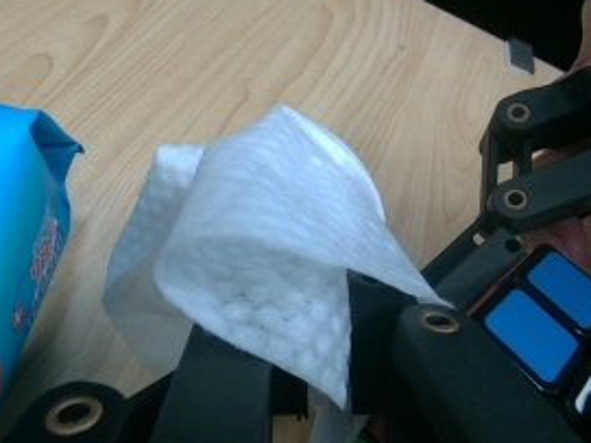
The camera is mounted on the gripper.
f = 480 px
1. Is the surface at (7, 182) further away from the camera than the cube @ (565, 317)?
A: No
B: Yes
B
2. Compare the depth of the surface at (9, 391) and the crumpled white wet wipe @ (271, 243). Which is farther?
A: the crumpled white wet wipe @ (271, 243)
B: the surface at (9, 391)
B
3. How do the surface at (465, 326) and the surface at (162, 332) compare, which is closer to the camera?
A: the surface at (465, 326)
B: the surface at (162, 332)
A
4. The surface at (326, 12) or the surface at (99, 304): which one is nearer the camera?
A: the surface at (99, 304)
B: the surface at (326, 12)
A
